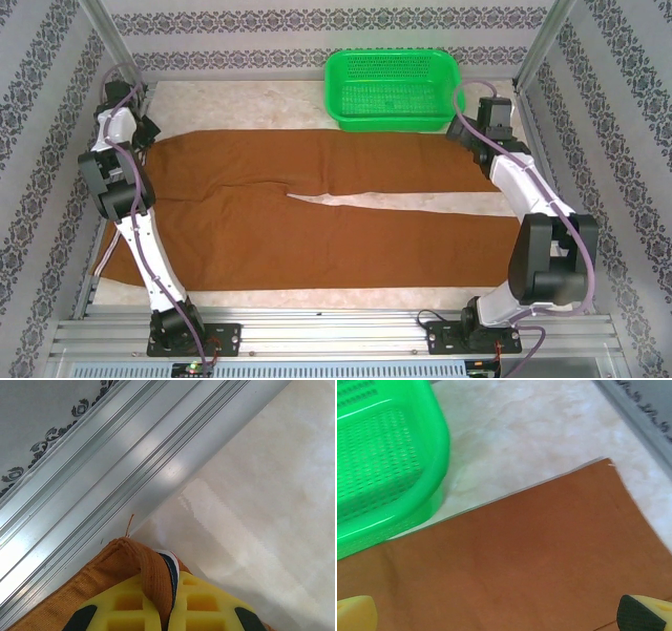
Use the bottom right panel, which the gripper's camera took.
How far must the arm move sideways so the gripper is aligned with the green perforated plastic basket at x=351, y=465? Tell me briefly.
About 18.4cm left, I think.
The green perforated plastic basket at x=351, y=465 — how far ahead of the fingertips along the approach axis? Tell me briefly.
24.1cm more.
